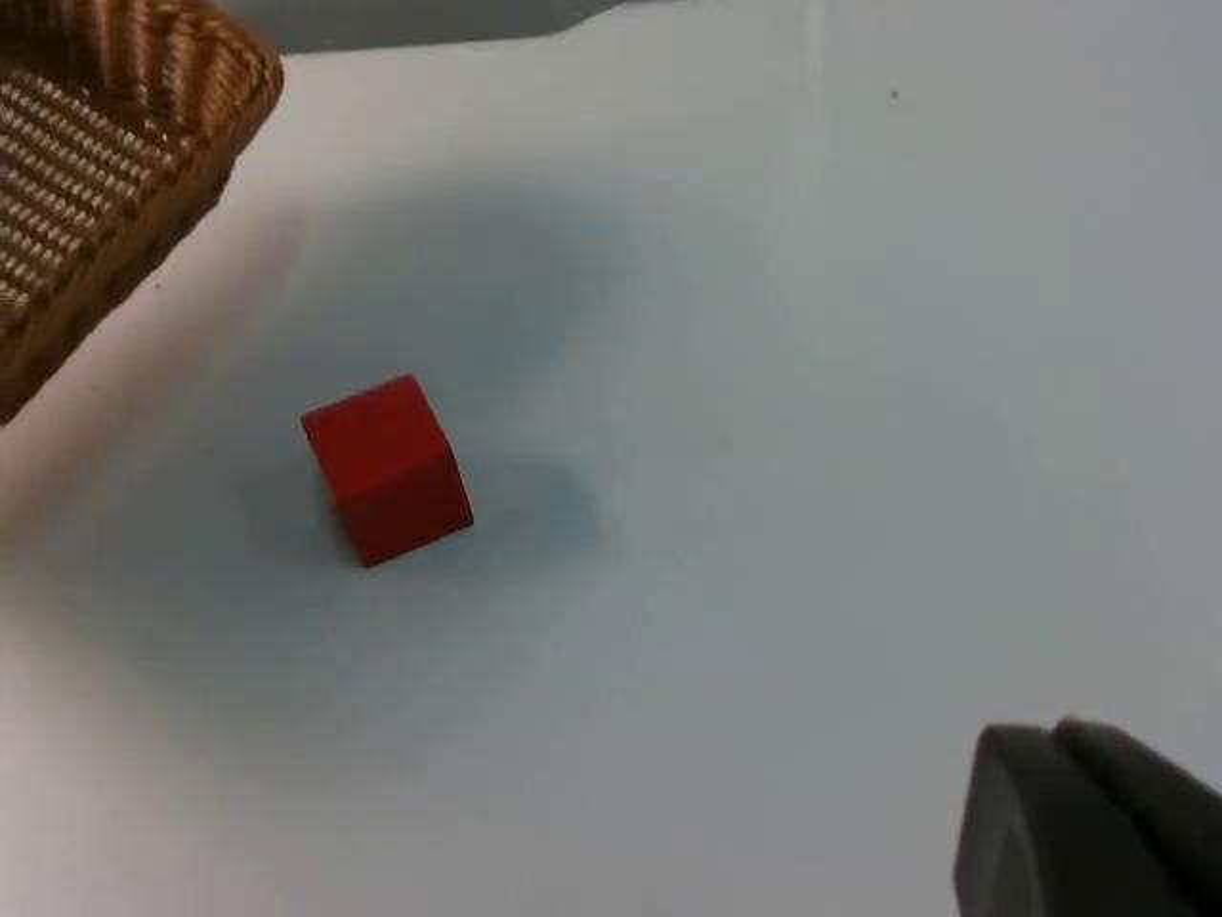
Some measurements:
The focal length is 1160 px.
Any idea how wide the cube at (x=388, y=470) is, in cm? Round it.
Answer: 5
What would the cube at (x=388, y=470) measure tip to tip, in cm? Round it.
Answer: 7
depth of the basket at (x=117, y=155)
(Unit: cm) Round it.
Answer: 52
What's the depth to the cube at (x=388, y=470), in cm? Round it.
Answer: 45
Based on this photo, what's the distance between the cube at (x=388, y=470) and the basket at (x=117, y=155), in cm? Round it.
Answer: 20
